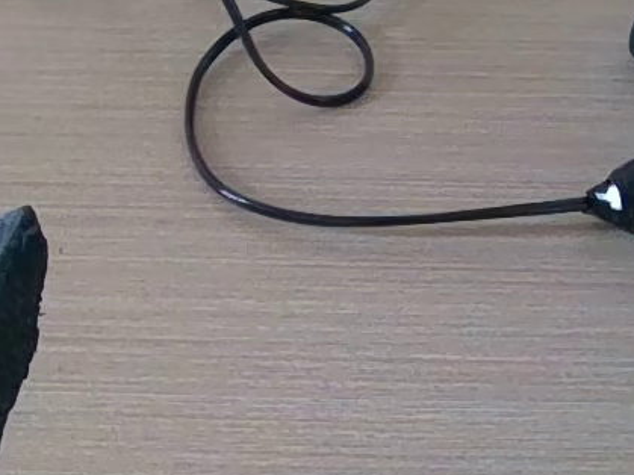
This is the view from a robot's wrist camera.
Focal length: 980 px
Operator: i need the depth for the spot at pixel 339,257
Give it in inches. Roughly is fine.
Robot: Around 12 in
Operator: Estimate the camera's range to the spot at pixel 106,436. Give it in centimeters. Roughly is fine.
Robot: Around 27 cm
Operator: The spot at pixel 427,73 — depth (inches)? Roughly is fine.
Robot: Around 15 in
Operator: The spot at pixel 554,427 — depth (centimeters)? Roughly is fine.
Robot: Around 27 cm
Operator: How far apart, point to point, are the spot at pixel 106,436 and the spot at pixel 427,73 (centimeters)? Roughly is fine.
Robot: Around 19 cm
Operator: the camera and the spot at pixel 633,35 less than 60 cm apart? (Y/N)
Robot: Y
